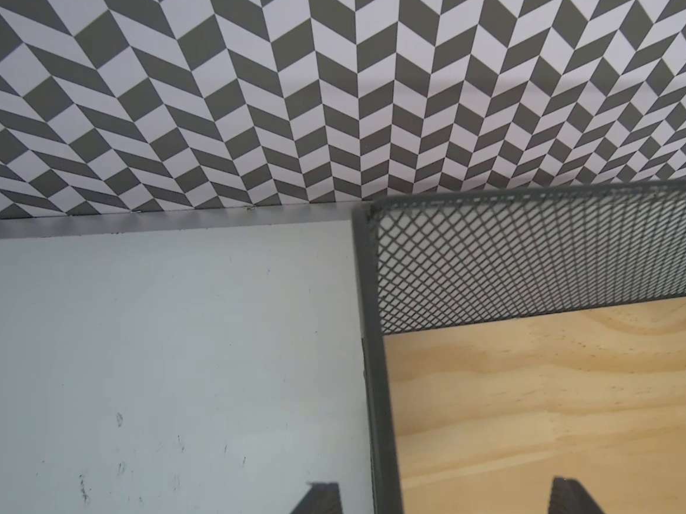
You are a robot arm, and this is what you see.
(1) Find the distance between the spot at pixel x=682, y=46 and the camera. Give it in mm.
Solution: 240 mm
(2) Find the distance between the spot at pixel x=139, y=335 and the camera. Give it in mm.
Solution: 334 mm
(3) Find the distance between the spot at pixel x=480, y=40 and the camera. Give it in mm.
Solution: 238 mm
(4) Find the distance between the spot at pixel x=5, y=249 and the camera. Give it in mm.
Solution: 363 mm
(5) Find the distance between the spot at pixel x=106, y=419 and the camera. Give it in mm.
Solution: 312 mm
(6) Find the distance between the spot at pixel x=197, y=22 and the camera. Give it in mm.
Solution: 231 mm
